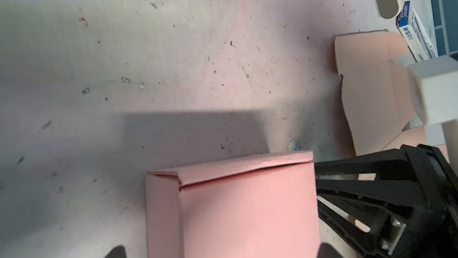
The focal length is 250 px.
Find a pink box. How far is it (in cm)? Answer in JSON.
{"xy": [233, 212], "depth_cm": 12.3}
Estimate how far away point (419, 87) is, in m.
0.14
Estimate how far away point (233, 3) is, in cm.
19.5
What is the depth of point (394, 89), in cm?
37.5
